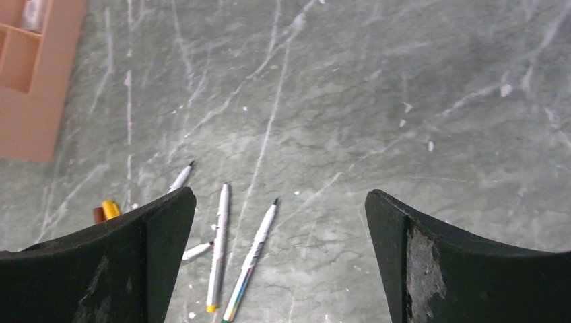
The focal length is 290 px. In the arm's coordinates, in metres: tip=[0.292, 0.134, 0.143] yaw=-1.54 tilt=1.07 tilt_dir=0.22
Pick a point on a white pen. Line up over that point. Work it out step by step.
White pen: pixel (213, 297)
Spot straight below the gripper: (331, 202)
Gap right in the image ~ -0.121 m
Gap up in the image ~ -0.094 m
Image right, in the arm's axes = (cos(yaw), sin(yaw)) = (cos(-1.54), sin(-1.54)) = (0.031, -1.000)
Image up, in the arm's axes = (-sin(yaw), cos(yaw)) = (1.000, 0.031)
Move = gap right * image right + gap up * image up = -0.121 * (0.031, -1.000) + (-0.094) * (1.000, 0.031) = (-0.098, 0.118) m
Target = tip + move = (0.292, 0.134) + (-0.098, 0.118) = (0.194, 0.252) m
Length of the move = sqrt((-0.098)**2 + 0.118**2) = 0.153 m
Lined up to begin with (within 0.02 m)? 0.153 >= 0.02, so no
